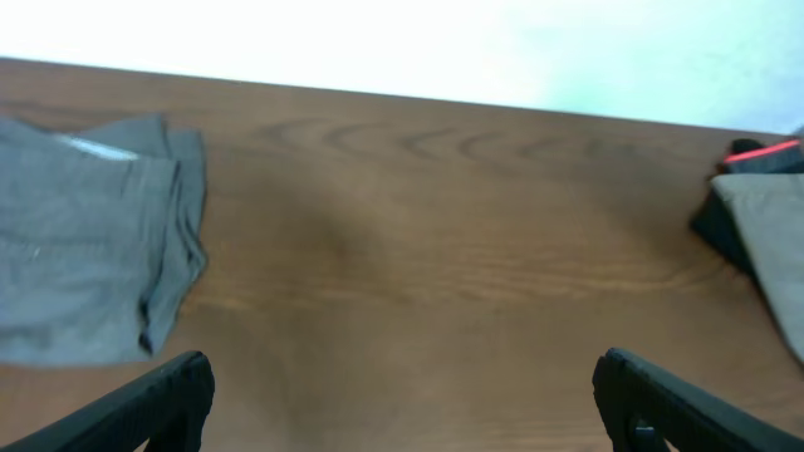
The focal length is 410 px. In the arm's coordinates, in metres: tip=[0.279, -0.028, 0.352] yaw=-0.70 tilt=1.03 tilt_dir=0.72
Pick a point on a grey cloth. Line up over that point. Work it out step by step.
Grey cloth: pixel (104, 259)
Spot straight below the gripper: (307, 450)
Error right in the picture ≈ -0.227 m
Error up in the picture ≈ 0.164 m
Picture right, in the arm's axes = (cos(yaw), sin(yaw)) = (cos(-0.70), sin(-0.70)) = (0.765, -0.644)
Picture up, in the arm's axes = (-sin(yaw), cos(yaw)) = (0.644, 0.765)
Move = error right * picture right + error up * picture up = -0.227 * (0.765, -0.644) + 0.164 * (0.644, 0.765) = (-0.068, 0.272) m
Target = tip + move = (0.279, -0.028) + (-0.068, 0.272) = (0.211, 0.244) m
Distance to move = sqrt((-0.068)^2 + 0.272^2) = 0.280 m
Lined up already (within 0.02 m)? 0.280 >= 0.02, so no
